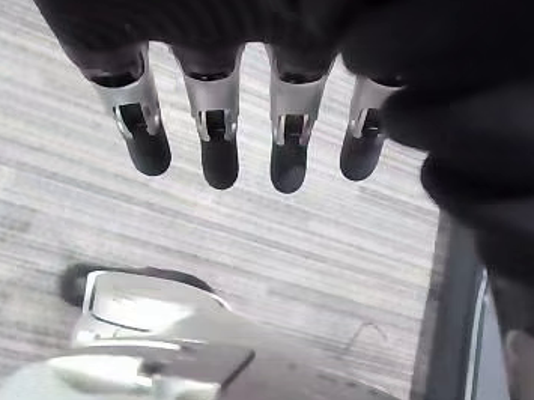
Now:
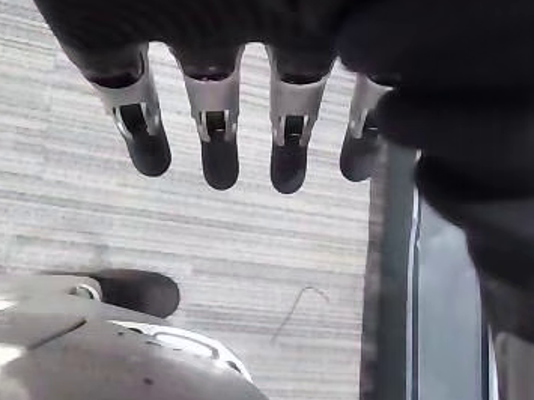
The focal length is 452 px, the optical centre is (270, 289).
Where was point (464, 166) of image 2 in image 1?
on the gripper
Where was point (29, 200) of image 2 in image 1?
[136, 207]
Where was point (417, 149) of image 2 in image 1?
on the gripper
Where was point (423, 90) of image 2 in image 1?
on the gripper
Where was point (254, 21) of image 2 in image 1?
on the gripper
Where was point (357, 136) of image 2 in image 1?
on the gripper
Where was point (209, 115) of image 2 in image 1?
on the gripper
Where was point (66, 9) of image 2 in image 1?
on the gripper
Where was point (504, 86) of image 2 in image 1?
on the gripper
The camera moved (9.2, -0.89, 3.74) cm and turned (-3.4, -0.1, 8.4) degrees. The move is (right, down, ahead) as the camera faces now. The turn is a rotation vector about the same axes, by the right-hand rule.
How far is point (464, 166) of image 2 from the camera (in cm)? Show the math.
Same point in image 1: it moves with the camera, so can't triangulate
Estimated depth ≈ 6.1 cm
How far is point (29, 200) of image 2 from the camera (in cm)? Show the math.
Same point in image 1: (136, 207)
Lens distortion: small
Corrected for the turn = (136, 207) rotated by (3.4, 0.1, -8.4) degrees = (123, 200)
Parallax in x = 123 - 29 = 94 px
Pixels from centre = 123 - 270 = -147 px
Depth = (focal length · move right - pixels from centre · move ahead) / parallax = (452 · 9.2 - (-147) · 3.74) / 94 = (4158.4 - (-549.78)) / 94 = 4708.18 / 94 = 50.1 cm
